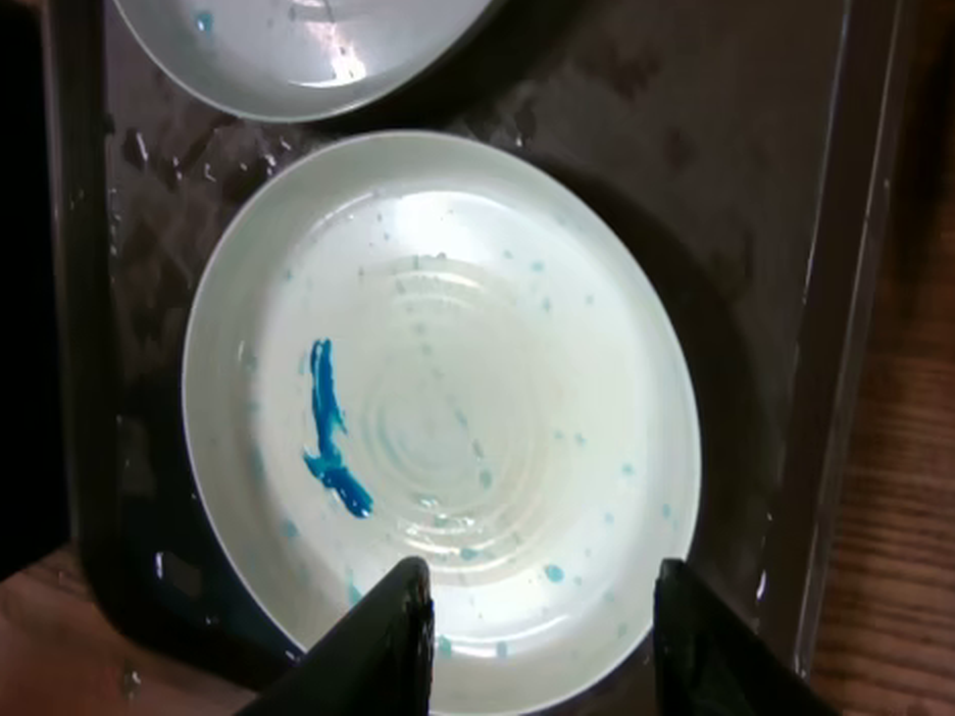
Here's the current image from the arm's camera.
How far away from the fingertips is the tray at (696, 96), in centimeters?
=> approx. 14.2cm
